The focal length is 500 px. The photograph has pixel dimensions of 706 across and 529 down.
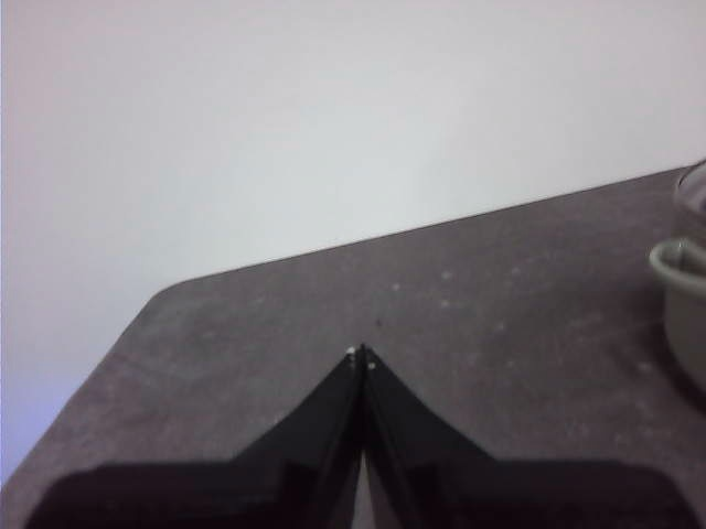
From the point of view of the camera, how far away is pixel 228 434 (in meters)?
0.437

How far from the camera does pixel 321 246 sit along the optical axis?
81.8 centimetres

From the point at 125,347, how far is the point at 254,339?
18.7cm

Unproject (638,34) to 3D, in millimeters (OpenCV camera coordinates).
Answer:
(405, -337, 734)

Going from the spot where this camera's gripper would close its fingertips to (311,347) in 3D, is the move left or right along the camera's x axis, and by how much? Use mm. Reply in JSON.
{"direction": "left", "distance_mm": 54}

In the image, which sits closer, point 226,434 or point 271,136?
point 226,434

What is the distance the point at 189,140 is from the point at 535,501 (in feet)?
2.518

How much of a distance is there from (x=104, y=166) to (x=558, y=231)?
65.8 cm

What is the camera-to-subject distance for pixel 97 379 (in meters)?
0.581

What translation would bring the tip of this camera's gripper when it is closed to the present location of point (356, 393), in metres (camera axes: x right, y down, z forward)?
(-0.001, 0.001, -0.024)

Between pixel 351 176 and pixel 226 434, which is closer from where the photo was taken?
pixel 226 434

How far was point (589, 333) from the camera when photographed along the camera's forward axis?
45.8 cm

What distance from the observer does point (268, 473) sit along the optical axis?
0.056 meters

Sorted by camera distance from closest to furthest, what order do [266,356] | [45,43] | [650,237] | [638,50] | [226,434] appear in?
[226,434] → [266,356] → [650,237] → [45,43] → [638,50]

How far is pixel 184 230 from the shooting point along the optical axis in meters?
0.790

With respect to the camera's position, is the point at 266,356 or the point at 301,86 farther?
the point at 301,86

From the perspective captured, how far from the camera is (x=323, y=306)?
2.068 ft

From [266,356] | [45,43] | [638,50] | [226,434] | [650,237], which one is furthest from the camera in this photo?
[638,50]

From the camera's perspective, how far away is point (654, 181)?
77.4cm

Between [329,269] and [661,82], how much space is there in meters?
0.578

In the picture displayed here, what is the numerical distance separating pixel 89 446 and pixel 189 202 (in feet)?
1.336

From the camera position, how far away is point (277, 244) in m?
0.811

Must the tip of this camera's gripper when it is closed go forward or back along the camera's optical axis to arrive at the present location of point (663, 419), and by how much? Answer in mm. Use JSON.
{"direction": "forward", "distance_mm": 217}

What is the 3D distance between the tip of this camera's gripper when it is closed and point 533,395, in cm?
31.0

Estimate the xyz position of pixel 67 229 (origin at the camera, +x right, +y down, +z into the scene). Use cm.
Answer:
(-45.1, -5.4, 77.4)

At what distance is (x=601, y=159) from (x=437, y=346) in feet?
1.648

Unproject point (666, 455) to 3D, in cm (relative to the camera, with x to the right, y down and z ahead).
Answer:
(19.5, 12.2, 32.1)
